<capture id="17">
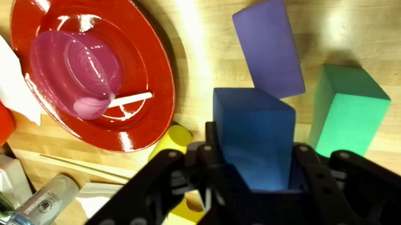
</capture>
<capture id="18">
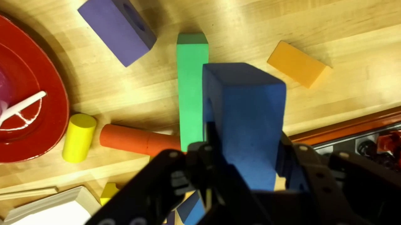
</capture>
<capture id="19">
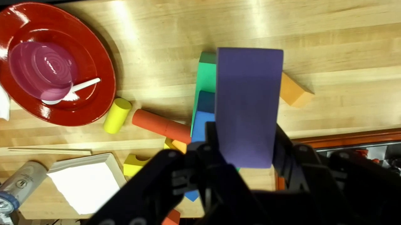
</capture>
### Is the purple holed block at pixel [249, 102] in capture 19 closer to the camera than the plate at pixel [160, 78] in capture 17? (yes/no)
yes

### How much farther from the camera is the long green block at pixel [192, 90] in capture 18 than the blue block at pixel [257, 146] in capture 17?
162 mm

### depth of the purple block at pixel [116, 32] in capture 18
247 mm

